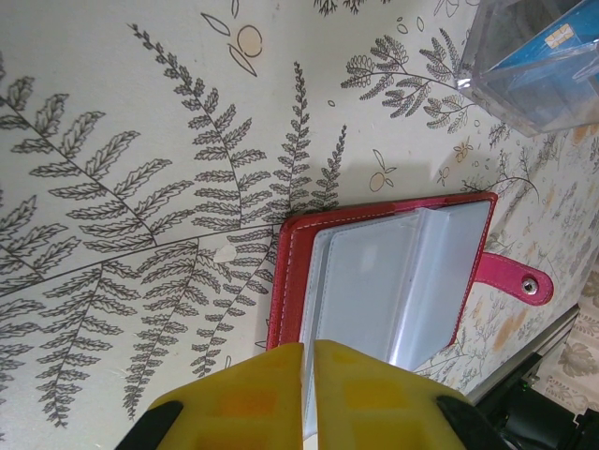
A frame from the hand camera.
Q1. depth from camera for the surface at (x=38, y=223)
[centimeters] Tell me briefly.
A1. Relative to the camera, the surface at (x=38, y=223) sits at a depth of 7.5 centimeters.

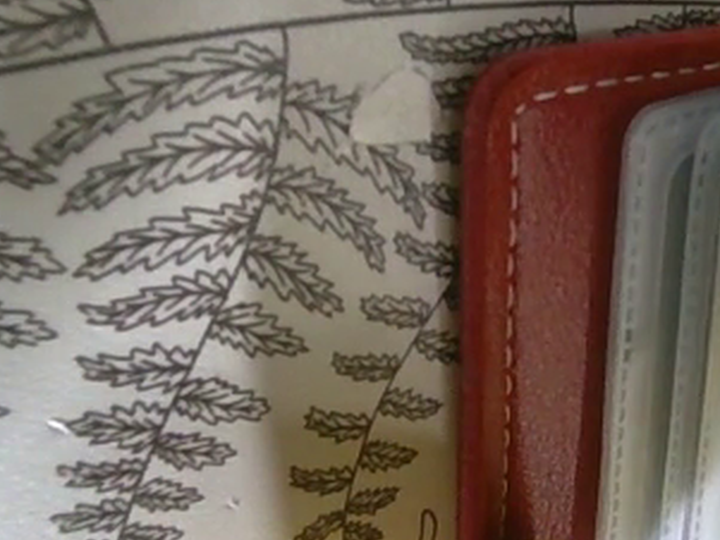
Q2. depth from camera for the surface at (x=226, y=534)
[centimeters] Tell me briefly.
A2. Relative to the camera, the surface at (x=226, y=534) sits at a depth of 7.7 centimeters.

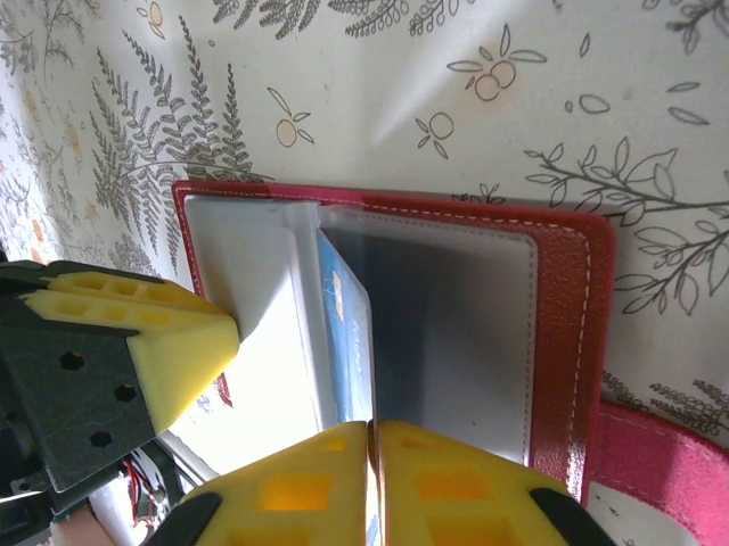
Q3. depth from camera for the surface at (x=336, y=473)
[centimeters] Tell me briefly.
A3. Relative to the camera, the surface at (x=336, y=473) sits at a depth of 6.9 centimeters.

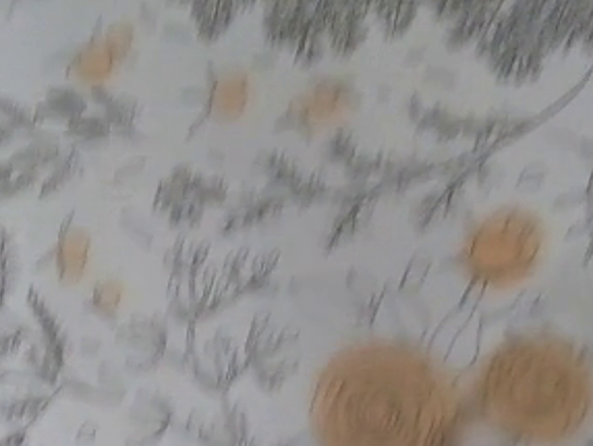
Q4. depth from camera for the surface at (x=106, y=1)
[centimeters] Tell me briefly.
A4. Relative to the camera, the surface at (x=106, y=1) sits at a depth of 26.7 centimeters.

